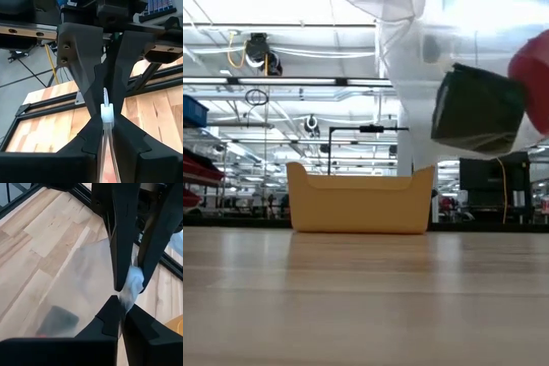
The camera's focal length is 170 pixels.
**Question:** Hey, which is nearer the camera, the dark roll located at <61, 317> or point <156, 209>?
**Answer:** point <156, 209>

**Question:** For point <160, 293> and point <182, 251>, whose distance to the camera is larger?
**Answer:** point <182, 251>

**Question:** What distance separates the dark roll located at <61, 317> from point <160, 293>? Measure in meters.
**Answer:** 0.411

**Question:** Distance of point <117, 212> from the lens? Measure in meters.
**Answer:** 0.094

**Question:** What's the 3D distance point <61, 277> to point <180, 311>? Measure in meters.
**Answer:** 0.494

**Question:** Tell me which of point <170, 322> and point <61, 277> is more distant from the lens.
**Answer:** point <170, 322>

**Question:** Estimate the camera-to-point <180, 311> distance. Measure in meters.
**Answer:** 0.629

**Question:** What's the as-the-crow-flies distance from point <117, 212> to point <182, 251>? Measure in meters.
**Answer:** 2.044

